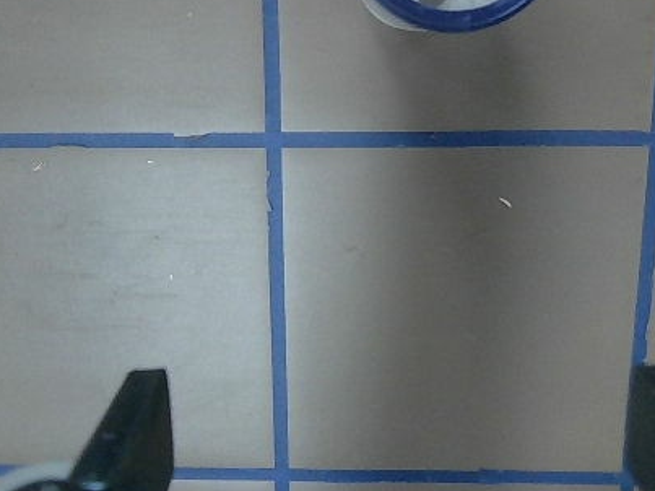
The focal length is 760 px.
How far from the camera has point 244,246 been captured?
50.0 cm

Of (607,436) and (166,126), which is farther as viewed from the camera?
(607,436)

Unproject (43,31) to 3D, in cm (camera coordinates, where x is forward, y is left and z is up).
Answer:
(46.8, 17.7, 13.3)

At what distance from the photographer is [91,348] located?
0.53 m

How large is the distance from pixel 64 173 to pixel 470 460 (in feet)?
1.10

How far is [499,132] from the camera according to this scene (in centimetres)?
46.9

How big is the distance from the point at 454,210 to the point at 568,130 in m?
0.09

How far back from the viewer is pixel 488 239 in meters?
0.49

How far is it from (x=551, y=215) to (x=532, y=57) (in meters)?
0.10

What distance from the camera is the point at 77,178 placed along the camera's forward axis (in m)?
0.49

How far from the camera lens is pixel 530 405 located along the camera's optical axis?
0.52 meters

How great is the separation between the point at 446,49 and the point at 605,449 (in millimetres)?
294

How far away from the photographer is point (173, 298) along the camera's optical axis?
51.4 cm

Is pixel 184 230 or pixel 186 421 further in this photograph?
pixel 186 421

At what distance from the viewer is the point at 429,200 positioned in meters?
0.48

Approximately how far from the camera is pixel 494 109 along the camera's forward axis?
465 millimetres

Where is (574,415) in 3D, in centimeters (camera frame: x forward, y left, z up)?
(52.2, -16.8, -11.5)

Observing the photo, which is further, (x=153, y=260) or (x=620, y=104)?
(x=153, y=260)

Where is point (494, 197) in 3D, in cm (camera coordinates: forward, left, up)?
(48.1, -10.7, 3.1)

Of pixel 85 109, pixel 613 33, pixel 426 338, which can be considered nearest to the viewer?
pixel 613 33

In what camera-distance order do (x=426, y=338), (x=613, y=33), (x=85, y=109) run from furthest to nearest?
(x=426, y=338) > (x=85, y=109) > (x=613, y=33)

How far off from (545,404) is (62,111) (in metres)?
0.37

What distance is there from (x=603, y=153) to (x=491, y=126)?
0.07 metres
